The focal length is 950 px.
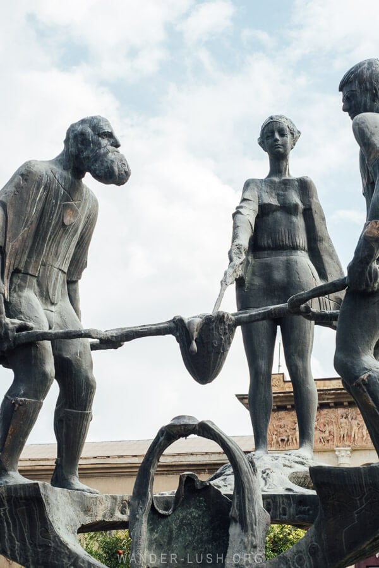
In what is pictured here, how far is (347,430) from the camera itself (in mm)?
27594

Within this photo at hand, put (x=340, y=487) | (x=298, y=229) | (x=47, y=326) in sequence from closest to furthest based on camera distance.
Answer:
(x=340, y=487), (x=47, y=326), (x=298, y=229)

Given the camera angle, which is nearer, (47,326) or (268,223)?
(47,326)

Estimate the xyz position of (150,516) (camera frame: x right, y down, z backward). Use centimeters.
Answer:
(-26, 153, -623)

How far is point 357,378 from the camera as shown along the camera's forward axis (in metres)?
5.89

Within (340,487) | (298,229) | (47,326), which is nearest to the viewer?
(340,487)

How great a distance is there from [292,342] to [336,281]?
6.29 ft

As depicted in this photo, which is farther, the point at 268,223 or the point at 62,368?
the point at 268,223

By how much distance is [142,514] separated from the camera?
6.08m

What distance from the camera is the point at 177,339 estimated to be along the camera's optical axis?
6363 mm

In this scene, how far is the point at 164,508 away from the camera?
22.6 feet

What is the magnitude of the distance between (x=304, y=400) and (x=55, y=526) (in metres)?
2.47

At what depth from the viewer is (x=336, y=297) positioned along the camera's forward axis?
27.0ft

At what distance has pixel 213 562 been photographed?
6.09 metres

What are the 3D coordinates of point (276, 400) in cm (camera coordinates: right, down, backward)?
(244, 327, -2661)

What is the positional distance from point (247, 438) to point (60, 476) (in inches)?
1002

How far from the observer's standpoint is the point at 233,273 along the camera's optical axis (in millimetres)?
7816

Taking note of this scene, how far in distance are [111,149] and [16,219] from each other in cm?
93

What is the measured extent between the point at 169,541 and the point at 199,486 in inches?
15.8

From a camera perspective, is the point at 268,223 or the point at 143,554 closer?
the point at 143,554

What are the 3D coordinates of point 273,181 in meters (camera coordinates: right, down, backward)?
(0.76, -0.92, -8.49)

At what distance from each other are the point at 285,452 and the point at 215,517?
5.43 feet

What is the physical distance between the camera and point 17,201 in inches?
271
